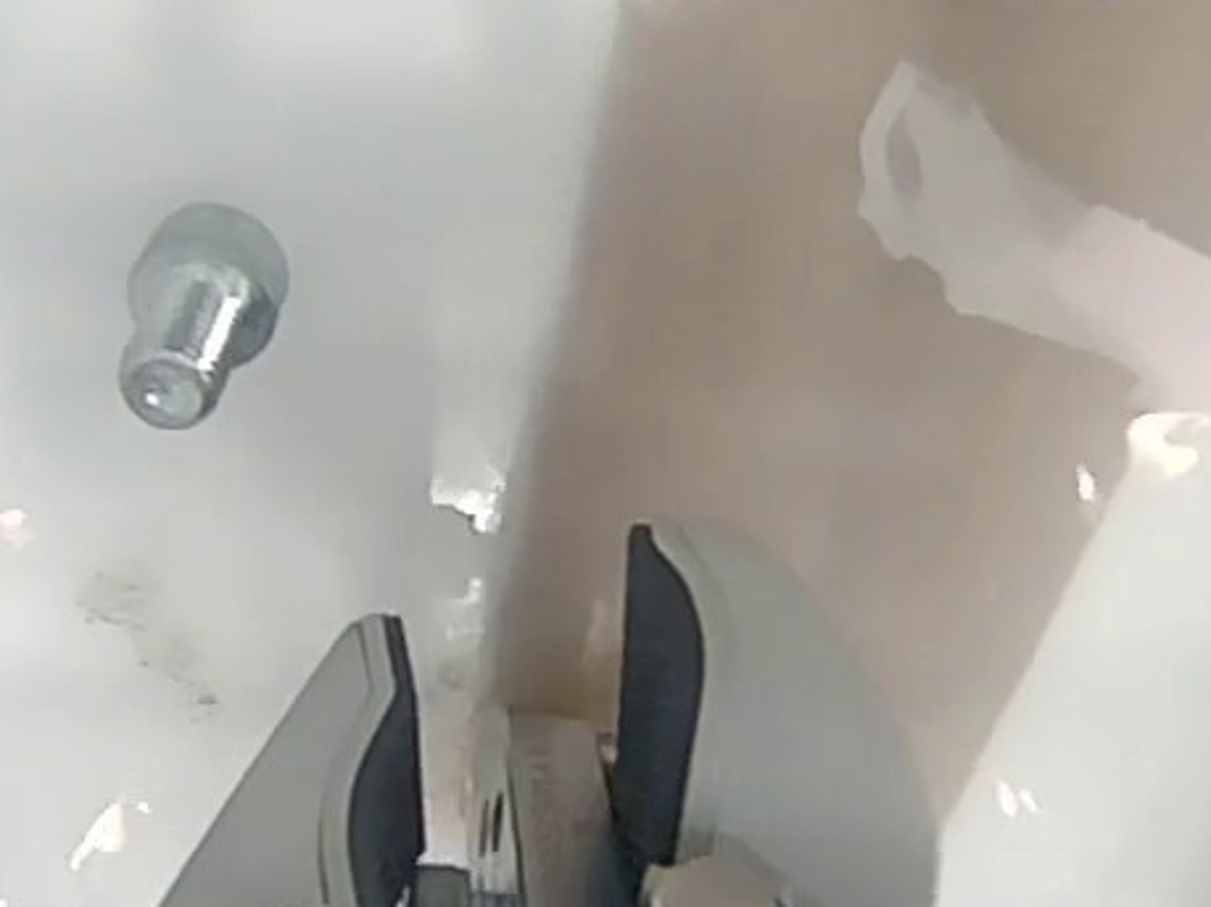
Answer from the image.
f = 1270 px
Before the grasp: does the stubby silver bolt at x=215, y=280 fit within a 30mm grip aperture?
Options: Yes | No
Yes
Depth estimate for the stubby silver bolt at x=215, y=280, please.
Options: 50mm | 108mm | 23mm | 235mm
108mm
